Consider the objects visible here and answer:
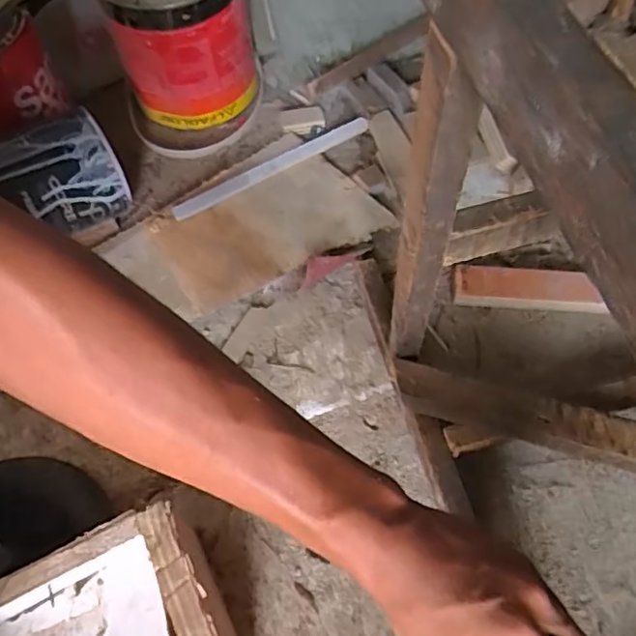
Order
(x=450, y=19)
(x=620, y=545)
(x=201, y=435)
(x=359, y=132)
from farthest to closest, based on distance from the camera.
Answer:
(x=359, y=132), (x=620, y=545), (x=201, y=435), (x=450, y=19)

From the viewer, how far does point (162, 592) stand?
1.115 ft

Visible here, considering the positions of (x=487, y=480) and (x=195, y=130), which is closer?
(x=487, y=480)

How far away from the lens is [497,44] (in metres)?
0.20

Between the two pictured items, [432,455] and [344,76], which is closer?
[432,455]

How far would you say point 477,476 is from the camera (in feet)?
1.55

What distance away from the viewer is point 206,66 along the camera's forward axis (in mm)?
612

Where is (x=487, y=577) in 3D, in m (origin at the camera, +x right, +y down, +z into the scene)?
(0.083, 0.128, 0.290)

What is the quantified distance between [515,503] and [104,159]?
18.24 inches

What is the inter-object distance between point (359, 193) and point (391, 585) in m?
0.41

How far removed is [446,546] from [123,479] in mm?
286

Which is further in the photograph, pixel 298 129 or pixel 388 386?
pixel 298 129

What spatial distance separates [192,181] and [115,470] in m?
0.32

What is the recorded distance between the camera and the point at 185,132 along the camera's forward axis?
0.69 m

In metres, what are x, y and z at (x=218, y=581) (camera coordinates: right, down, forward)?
(-0.074, 0.195, 0.438)

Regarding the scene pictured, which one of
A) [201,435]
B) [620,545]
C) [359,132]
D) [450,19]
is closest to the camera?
[450,19]

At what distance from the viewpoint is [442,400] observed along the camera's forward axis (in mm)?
444

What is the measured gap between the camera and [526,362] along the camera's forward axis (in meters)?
0.52

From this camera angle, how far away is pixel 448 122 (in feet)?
0.85

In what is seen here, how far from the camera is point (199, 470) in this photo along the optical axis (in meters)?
0.28

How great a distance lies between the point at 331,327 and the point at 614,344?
25.4cm

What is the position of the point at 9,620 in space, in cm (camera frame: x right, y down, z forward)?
(-19.0, 18.6, 36.3)

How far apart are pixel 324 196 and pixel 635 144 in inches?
18.23
